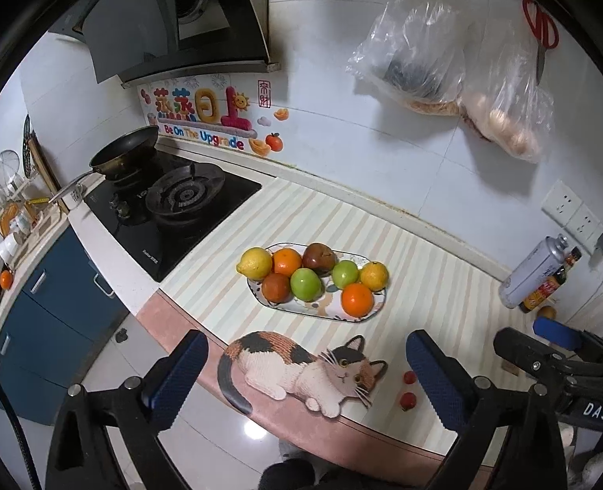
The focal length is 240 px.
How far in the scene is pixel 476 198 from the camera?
0.44m

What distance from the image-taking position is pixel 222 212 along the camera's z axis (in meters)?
0.62

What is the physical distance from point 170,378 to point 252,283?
0.40 m

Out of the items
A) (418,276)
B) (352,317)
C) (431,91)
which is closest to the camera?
(431,91)

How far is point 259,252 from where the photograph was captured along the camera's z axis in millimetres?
441

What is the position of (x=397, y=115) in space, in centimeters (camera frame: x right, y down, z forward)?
(19.8, -27.5, 42.7)

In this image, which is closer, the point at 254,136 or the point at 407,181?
the point at 407,181

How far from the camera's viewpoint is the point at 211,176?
2.215 ft

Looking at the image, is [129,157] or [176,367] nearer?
[176,367]

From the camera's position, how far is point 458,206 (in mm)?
482

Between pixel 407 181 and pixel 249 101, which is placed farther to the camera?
pixel 249 101

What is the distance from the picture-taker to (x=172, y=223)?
588mm

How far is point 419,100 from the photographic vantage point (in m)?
0.32

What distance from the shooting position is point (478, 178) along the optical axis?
0.41m

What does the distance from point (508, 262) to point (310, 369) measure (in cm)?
57.6

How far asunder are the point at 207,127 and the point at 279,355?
0.77 m

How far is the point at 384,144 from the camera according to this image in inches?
19.38

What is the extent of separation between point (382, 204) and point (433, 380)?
0.57 meters

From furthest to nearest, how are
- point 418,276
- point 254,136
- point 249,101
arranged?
point 254,136 → point 249,101 → point 418,276

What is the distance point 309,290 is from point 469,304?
1.283 ft

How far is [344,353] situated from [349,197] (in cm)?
40.7

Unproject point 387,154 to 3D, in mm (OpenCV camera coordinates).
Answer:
(196, -212, 504)

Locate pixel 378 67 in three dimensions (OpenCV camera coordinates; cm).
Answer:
(11.2, -26.9, 27.8)
